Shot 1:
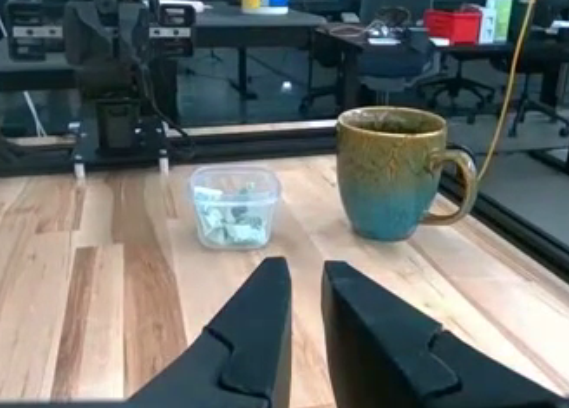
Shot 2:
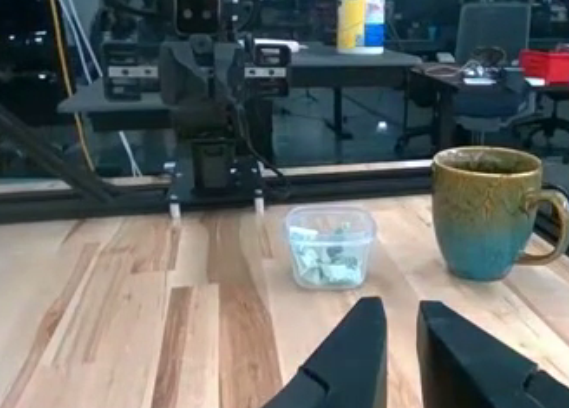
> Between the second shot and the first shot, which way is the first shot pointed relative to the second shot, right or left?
right
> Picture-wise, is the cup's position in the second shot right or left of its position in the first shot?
right
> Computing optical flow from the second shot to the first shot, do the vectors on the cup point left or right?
left
